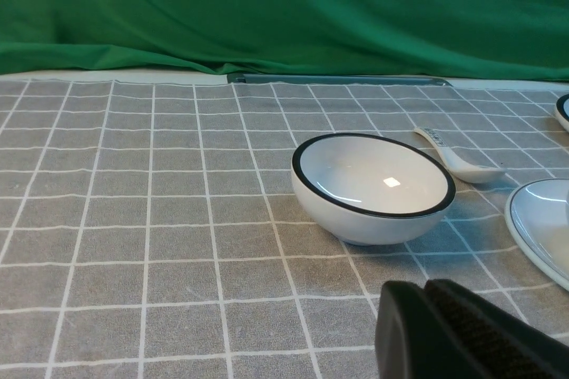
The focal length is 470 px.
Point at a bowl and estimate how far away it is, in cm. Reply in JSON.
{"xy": [375, 190], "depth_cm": 37.2}
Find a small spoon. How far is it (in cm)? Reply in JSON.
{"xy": [474, 174], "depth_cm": 42.4}
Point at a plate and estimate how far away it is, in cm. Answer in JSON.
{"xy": [537, 221], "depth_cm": 37.2}
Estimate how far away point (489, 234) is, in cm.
37.8
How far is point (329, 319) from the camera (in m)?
0.296
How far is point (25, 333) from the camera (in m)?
0.272
